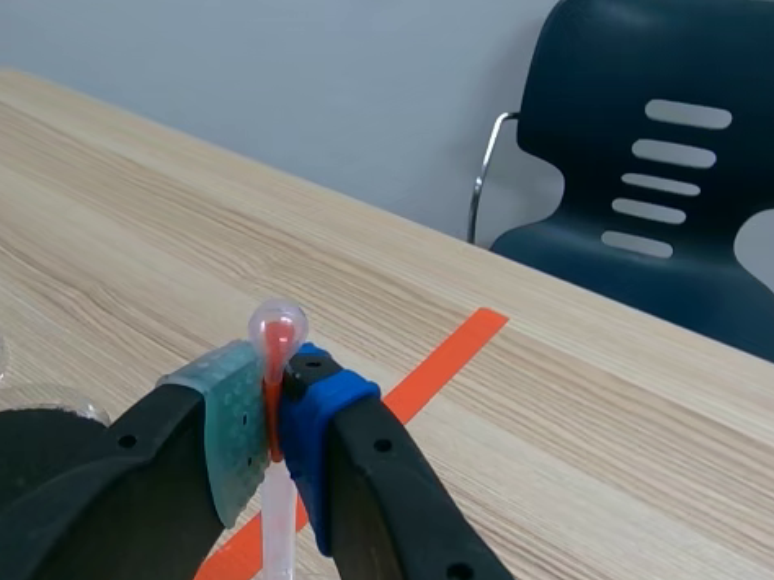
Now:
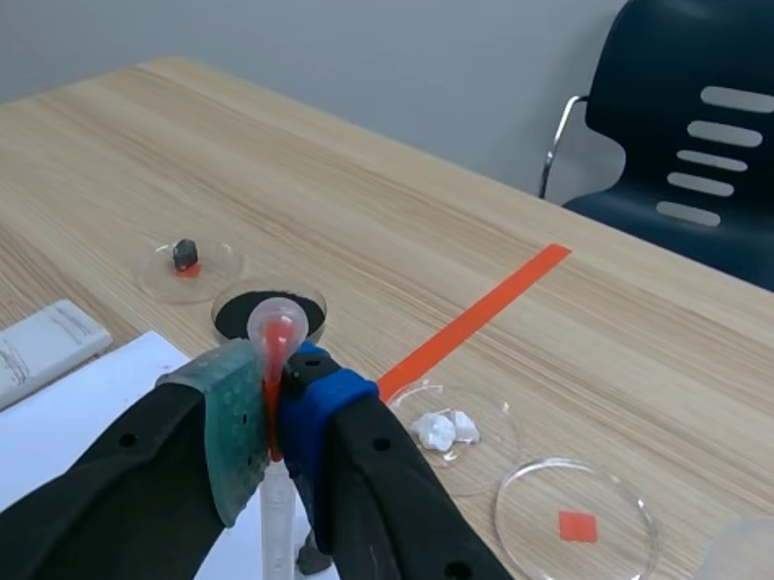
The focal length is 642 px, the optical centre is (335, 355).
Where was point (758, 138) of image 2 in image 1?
[711, 157]
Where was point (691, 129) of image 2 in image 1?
[636, 149]
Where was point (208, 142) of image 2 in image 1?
[10, 174]
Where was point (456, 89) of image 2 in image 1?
[367, 108]
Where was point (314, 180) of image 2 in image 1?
[147, 224]
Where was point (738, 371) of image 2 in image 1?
out of view
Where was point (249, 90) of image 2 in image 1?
[87, 106]
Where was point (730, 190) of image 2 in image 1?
[682, 217]
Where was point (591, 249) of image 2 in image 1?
[537, 314]
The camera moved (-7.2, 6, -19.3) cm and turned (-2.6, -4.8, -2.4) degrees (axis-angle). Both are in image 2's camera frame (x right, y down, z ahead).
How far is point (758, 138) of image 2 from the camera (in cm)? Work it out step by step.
Match in image 1: (711, 157)
Lens distortion: too large to triangulate
Estimated depth: about 101.7 cm
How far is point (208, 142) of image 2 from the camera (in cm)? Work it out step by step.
Match in image 1: (10, 174)
Lens distortion: small
With the camera's turn undone = (10, 174) rotated by (2.6, 4.8, 2.4) degrees = (79, 137)
Disparity in x = 79 - 208 = -129 px
Pixels from centre = 79 - 335 = -256 px
Depth = (focal length * move right - pixels from centre * move ahead) / disparity = (642 * (-7.2) - (-256) * (-19.3)) / (-129) = (-4622.4 - 4940.8) / (-129) = -9563.2 / (-129) = 74.1 cm
